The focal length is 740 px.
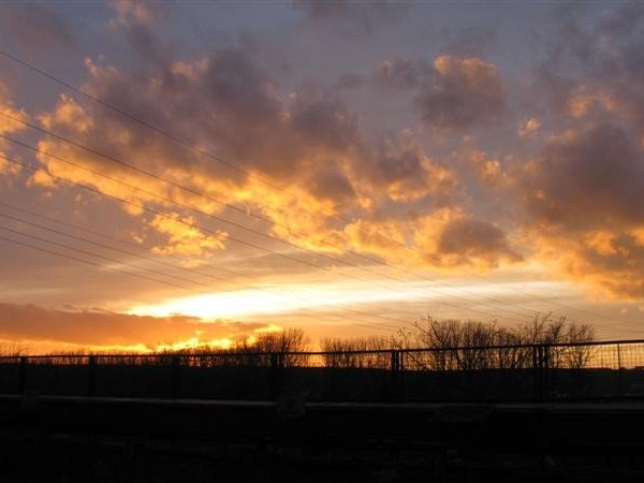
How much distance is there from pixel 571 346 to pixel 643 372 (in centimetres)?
235

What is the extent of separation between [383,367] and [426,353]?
3024 mm

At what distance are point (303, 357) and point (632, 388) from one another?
1003cm

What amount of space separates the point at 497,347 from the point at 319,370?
288 inches

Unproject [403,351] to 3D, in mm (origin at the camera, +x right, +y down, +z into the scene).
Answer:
(2306, 3136, 20943)

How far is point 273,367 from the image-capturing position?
21136 millimetres

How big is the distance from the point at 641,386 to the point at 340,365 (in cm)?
941

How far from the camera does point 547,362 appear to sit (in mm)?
20079

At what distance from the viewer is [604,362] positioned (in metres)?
21.0

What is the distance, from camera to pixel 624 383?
67.3 ft

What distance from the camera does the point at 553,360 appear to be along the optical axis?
21550 mm

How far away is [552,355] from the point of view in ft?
69.6

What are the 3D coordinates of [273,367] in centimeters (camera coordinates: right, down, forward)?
(-140, 363, 2114)

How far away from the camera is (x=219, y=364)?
26.0m

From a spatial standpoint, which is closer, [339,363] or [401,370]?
[401,370]

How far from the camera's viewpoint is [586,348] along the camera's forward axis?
72.3 ft

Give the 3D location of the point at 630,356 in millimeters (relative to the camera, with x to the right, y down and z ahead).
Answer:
(8706, 3261, 20790)

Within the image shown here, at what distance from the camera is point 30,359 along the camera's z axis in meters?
29.2

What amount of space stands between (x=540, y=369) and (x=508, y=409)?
9.13 meters
